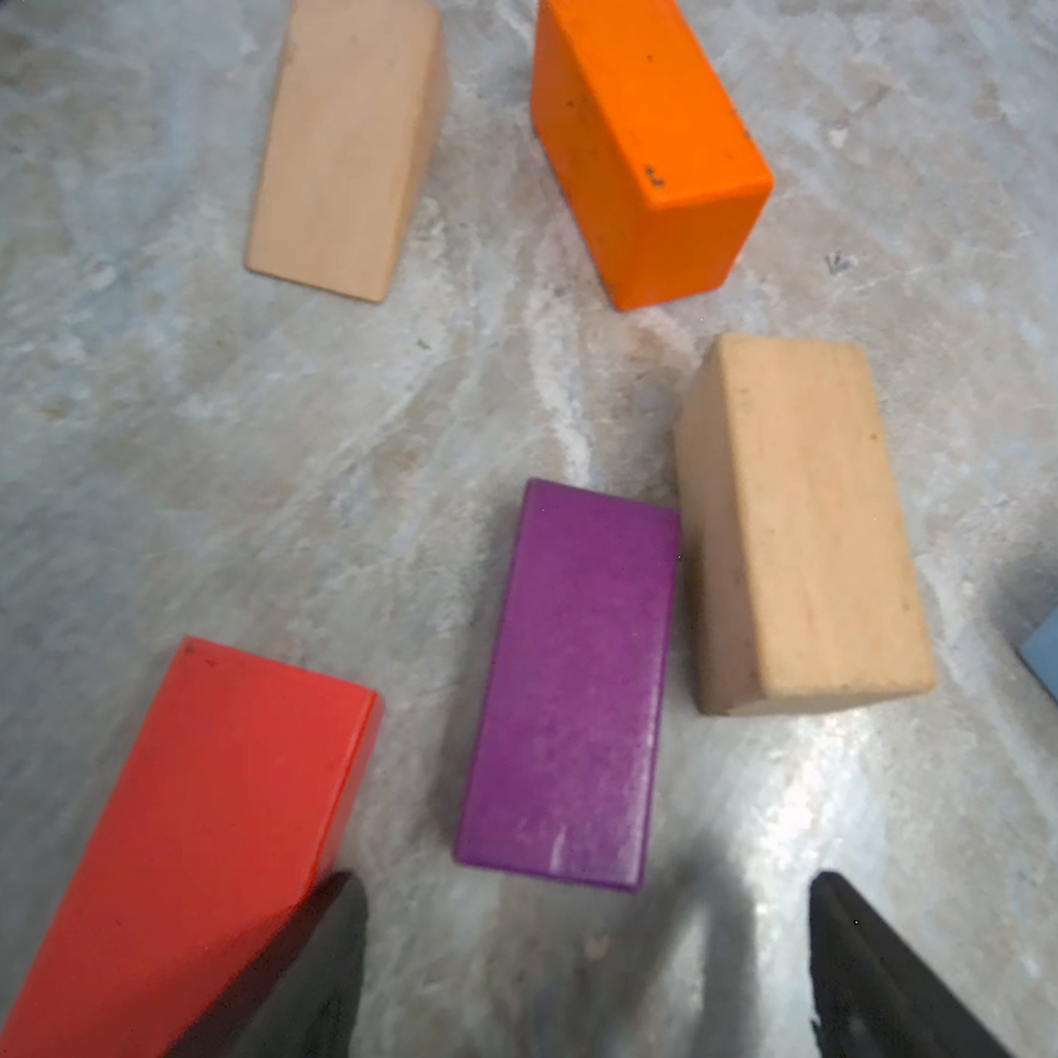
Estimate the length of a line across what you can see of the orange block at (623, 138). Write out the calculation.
Real size ~ 4.0 cm
Endpoints: (554, 169), (726, 93)
Size in pixels = sqrt((726 - 554)**2 + (169 - 93)**2) = 188 px
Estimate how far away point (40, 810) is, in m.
0.10
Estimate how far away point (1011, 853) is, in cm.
11.9
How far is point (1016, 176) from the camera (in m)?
0.18
